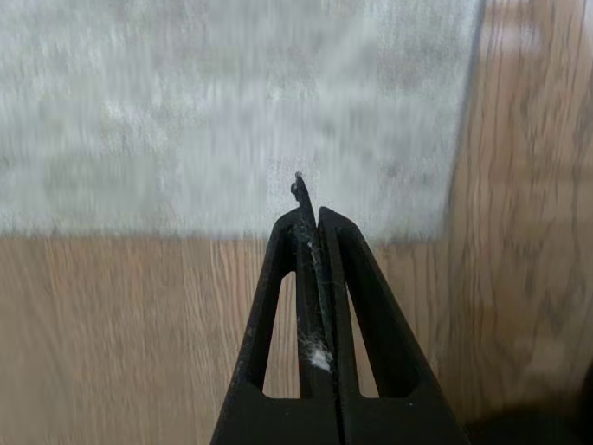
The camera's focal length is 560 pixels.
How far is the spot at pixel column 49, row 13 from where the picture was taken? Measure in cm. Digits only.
42.3

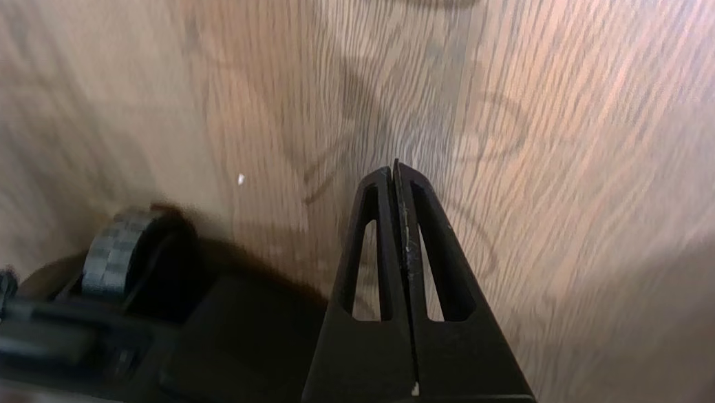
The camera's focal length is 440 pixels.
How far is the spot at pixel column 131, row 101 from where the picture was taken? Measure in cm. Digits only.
45.1

